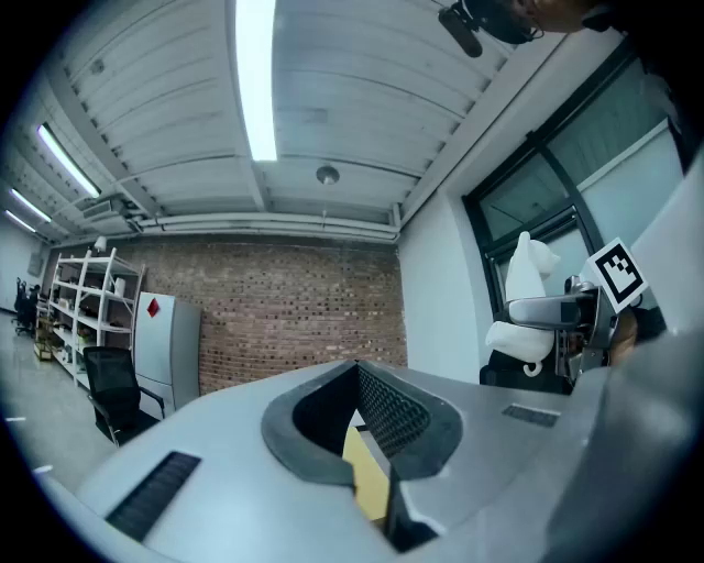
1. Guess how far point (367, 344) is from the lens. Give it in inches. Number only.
76.4
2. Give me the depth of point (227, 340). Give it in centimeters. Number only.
157.7
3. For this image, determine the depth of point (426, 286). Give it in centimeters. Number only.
175.0
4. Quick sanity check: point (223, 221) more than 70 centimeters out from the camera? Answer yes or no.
Yes
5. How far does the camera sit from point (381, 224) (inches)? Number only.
76.3
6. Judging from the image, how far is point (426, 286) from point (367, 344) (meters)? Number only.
0.975
